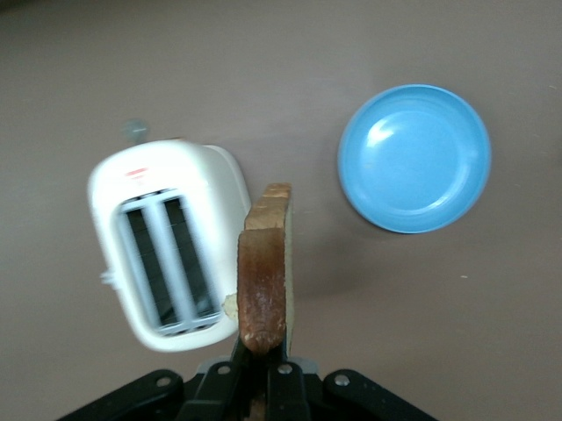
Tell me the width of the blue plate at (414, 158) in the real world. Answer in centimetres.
My estimate is 20.1 cm.
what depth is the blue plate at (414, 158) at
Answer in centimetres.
I'd say 47.0 cm.
